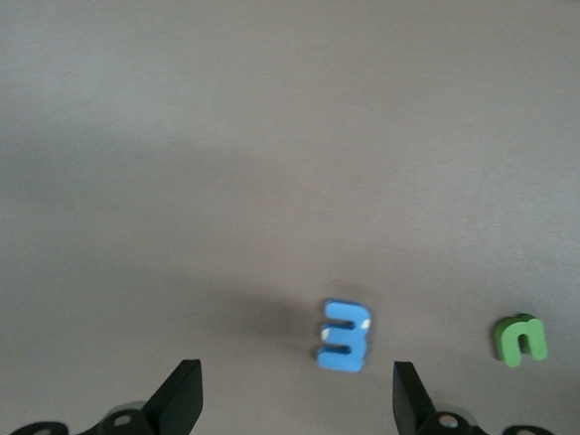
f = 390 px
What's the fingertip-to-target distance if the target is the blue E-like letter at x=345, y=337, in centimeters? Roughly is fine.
The blue E-like letter at x=345, y=337 is 5 cm away.
